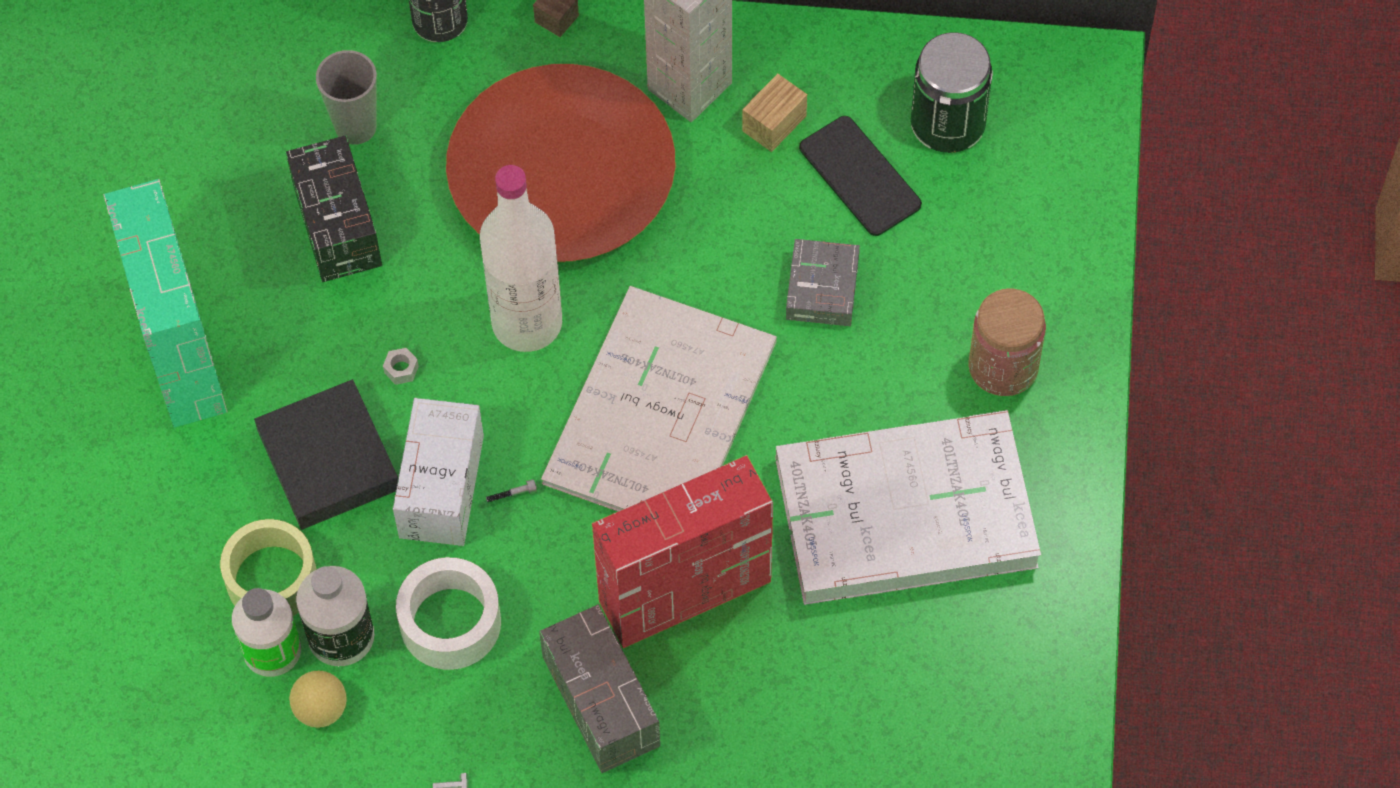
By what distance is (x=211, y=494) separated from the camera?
11.601 ft

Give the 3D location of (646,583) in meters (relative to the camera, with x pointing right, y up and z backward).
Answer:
(-0.053, -0.187, -3.337)

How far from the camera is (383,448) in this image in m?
3.523

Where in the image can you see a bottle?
[520, 267]

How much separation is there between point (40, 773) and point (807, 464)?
84.2 centimetres

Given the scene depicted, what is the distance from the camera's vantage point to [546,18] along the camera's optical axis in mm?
3771

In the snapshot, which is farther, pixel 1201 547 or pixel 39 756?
pixel 1201 547

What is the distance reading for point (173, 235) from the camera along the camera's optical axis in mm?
3435

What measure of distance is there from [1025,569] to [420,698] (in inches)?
25.03

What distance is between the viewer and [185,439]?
356.5 cm

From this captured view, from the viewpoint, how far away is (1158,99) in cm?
474.6

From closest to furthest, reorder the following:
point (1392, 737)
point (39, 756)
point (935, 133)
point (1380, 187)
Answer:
point (39, 756) < point (935, 133) < point (1392, 737) < point (1380, 187)

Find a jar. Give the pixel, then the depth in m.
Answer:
(1007,342), 3.480 m

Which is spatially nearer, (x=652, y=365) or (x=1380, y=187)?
(x=652, y=365)

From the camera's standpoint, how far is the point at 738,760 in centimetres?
339.8

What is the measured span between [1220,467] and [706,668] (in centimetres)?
126.2

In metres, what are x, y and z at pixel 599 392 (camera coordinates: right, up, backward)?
(-0.106, 0.002, -3.572)

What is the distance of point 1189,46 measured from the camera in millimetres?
4785

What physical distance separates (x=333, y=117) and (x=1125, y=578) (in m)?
1.323
